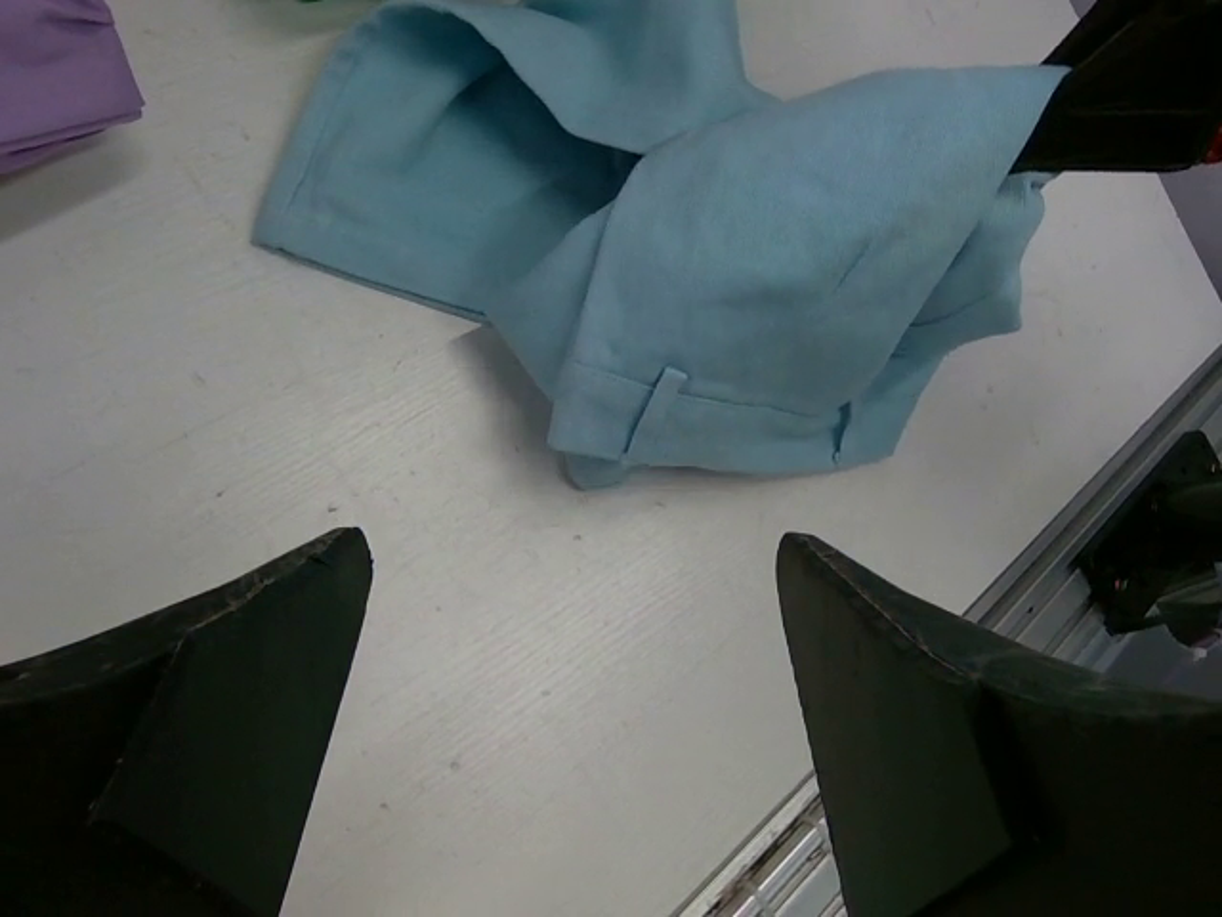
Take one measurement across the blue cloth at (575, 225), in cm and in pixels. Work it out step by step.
Real size: about 40.8 cm
Edges: (280, 164), (1019, 319)
Size in pixels = sqrt((1019 - 280)^2 + (319 - 164)^2) = 755 px
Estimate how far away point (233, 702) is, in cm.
9.7
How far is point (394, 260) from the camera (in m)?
0.372
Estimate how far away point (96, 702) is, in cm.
7.1
